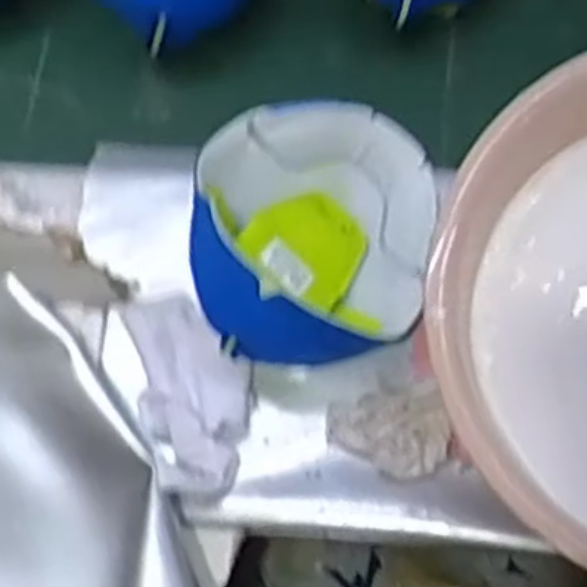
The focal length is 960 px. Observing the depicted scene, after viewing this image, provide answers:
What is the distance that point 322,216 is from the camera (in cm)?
62.5

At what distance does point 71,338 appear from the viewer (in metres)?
0.641

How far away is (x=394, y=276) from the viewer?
2.043ft

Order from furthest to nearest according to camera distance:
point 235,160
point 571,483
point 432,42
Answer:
1. point 432,42
2. point 235,160
3. point 571,483

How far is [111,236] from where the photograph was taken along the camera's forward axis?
0.676 meters

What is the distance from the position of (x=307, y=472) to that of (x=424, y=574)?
0.166 metres

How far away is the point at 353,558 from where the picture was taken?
0.690 meters

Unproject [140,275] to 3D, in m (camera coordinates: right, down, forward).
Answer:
(-0.099, -0.011, 0.661)

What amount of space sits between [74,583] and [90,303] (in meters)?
0.179

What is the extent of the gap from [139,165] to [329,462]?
253mm

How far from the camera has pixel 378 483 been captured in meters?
0.578

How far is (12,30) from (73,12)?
1.93 inches

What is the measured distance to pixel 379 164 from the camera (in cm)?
65.3

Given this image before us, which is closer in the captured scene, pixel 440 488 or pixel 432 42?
pixel 440 488

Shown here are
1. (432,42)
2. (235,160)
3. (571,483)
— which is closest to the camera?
(571,483)

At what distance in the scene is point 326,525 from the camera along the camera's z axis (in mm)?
570

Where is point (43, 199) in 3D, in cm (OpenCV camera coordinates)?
(-16.8, -6.2, 69.8)

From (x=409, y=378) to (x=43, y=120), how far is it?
35.9cm

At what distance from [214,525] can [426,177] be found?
0.874ft

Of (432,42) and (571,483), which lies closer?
(571,483)

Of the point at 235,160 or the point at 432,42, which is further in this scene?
the point at 432,42

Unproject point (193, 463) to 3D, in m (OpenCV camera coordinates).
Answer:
(-0.060, 0.105, 0.591)

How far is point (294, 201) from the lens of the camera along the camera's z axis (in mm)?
627
